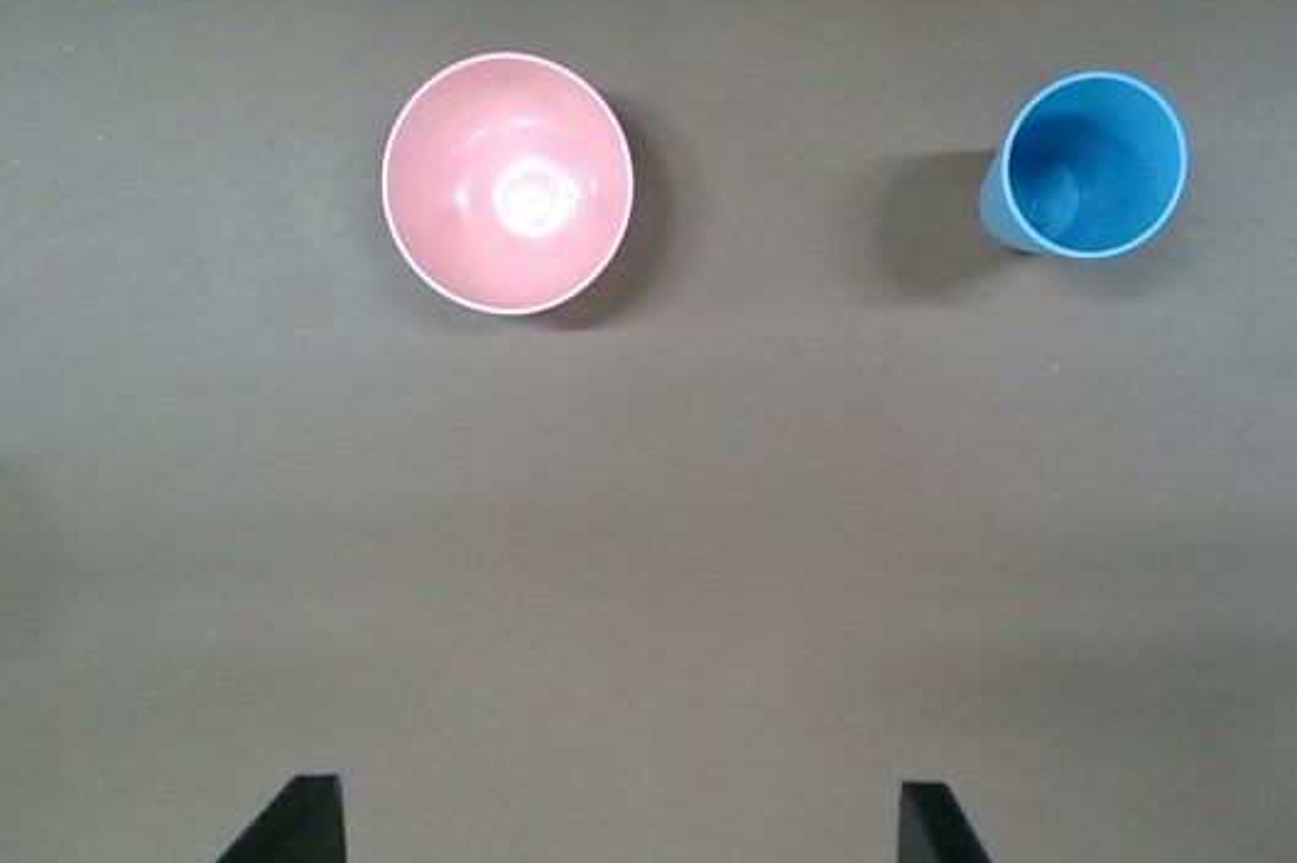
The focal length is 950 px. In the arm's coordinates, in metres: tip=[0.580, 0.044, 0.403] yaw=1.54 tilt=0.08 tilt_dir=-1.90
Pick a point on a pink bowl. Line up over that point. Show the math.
Pink bowl: pixel (508, 160)
Going straight down, the gripper lands at: (723, 496)
Gap right in the image ≈ -0.119 m
Gap up in the image ≈ 0.193 m
Image right, in the arm's axes = (cos(yaw), sin(yaw)) = (cos(1.54), sin(1.54)) = (0.031, 1.000)
Image up, in the arm's axes = (-sin(yaw), cos(yaw)) = (-1.000, 0.031)
Move = gap right · image right + gap up · image up = -0.119 · (0.031, 1.000) + 0.193 · (-1.000, 0.031) = (-0.197, -0.113) m
Target = tip + move = (0.580, 0.044) + (-0.197, -0.113) = (0.383, -0.069) m
Distance to move = √((-0.197)² + (-0.113)²) = 0.227 m
Lined up before moving (within 0.02 m)? 0.227 ≥ 0.02, so no
